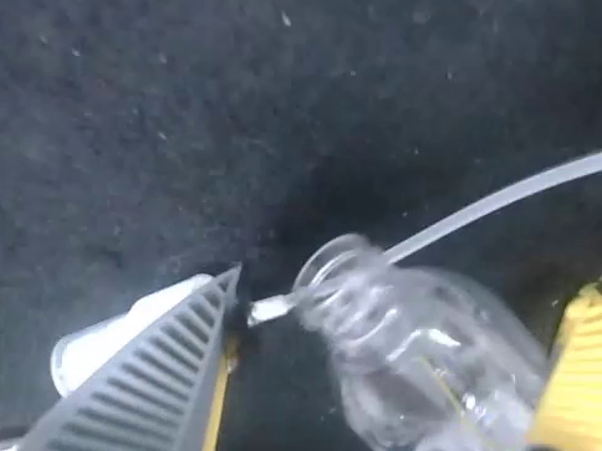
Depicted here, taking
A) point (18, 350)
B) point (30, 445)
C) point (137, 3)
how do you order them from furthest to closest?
point (18, 350) > point (137, 3) > point (30, 445)

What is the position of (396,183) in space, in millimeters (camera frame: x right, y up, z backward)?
(23, 10, -136)

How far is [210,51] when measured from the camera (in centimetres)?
12.4

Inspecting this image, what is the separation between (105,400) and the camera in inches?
3.66

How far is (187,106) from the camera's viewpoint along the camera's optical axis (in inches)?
5.13

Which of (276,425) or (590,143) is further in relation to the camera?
(276,425)

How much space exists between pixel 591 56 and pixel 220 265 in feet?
0.333

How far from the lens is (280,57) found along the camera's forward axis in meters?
0.125

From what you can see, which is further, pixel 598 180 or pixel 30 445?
pixel 598 180

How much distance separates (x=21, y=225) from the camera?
0.146 meters

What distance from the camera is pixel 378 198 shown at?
138 millimetres

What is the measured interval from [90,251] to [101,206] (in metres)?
0.014

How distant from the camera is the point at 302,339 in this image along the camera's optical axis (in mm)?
162

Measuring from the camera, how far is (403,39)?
0.121 metres

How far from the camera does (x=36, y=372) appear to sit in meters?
0.168

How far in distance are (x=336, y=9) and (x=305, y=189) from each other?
0.042 m

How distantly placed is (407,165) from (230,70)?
4.7 cm

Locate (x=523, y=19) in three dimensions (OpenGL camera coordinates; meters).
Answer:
(0.047, 0.044, -0.118)

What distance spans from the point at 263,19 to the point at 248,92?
0.016m

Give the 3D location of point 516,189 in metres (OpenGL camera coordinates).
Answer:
(0.053, 0.009, -0.135)

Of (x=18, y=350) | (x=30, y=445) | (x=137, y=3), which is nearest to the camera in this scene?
(x=30, y=445)

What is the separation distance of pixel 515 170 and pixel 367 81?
0.042 metres
